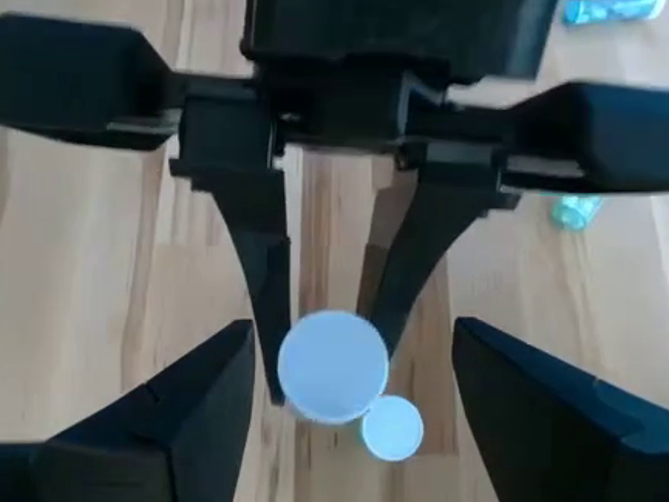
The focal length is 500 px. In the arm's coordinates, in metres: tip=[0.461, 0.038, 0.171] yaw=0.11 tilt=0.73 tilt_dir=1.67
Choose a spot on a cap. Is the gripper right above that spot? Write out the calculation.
Cap: at (332, 368)
Going straight down, the gripper lands at: (359, 345)
Offset right in the picture ≈ -0.007 m
Offset up in the picture ≈ -0.005 m
Picture right, in the arm's axes = (cos(yaw), sin(yaw)) = (cos(0.11), sin(0.11)) = (0.994, 0.110)
Picture up, in the arm's axes = (-sin(yaw), cos(yaw)) = (-0.110, 0.994)
Move = offset right × picture right + offset up × picture up = -0.007 × (0.994, 0.110) + (-0.005) × (-0.110, 0.994) = (-0.006, -0.006) m
Goal = tip + move = (0.461, 0.038) + (-0.006, -0.006) = (0.455, 0.032) m
Length of the move = √((-0.006)² + (-0.006)²) = 0.008 m
Lined up (within 0.02 m)? 0.008 < 0.02, so yes
